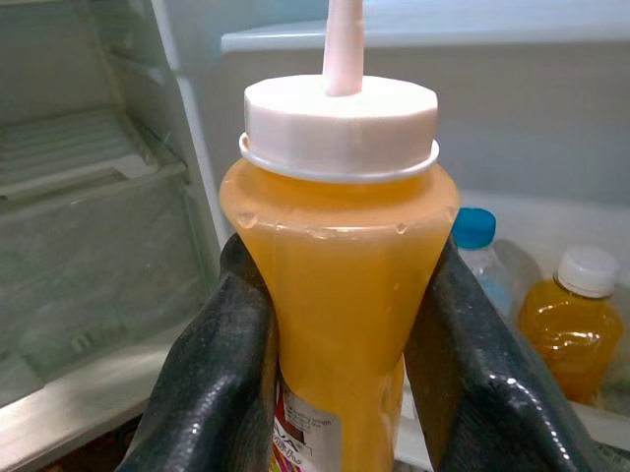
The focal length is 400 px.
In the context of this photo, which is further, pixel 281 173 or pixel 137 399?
pixel 137 399

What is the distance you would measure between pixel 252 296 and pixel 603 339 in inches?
9.54

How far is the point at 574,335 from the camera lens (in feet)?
0.761

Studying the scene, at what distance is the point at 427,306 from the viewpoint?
0.070 metres

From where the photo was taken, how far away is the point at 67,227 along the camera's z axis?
423 mm

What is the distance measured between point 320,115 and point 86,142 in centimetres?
48.8

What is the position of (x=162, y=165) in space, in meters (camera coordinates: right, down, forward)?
(-0.168, -0.073, 0.444)

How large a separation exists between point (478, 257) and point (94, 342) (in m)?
0.479

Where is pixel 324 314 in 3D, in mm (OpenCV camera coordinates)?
(1, 13, 63)

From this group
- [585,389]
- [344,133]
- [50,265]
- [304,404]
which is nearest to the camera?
[344,133]

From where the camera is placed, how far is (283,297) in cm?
6.4

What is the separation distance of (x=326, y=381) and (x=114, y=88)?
656 mm

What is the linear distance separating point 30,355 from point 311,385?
1.725 feet

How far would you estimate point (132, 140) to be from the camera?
454 millimetres

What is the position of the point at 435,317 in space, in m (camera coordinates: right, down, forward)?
(0.020, 0.014, 0.066)

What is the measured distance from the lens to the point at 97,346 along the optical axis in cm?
50.9

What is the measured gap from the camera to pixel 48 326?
1.529ft

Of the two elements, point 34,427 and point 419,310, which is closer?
point 419,310

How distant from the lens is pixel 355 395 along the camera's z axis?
2.97 inches

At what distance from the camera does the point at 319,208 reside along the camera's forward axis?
5.8cm

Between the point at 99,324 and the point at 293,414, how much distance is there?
19.64 inches

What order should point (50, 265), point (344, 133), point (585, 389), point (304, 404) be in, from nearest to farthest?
point (344, 133), point (304, 404), point (585, 389), point (50, 265)

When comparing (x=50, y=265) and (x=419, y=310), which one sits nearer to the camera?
(x=419, y=310)
